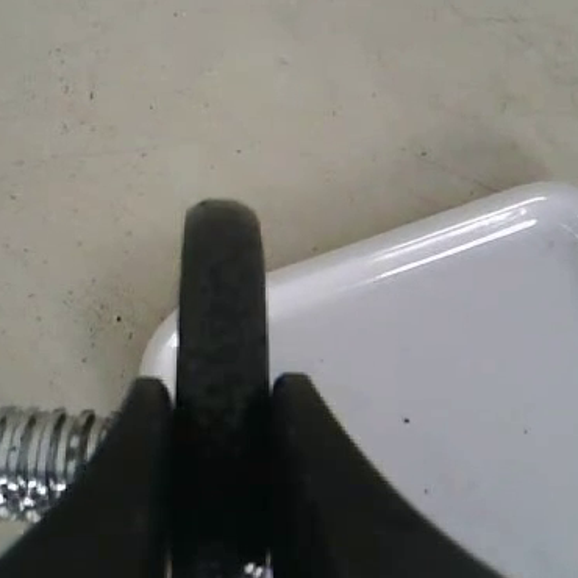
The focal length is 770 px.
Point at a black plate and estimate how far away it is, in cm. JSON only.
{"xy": [221, 275], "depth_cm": 10.7}
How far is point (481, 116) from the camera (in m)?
0.311
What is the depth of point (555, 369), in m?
0.302
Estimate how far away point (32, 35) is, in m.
0.293
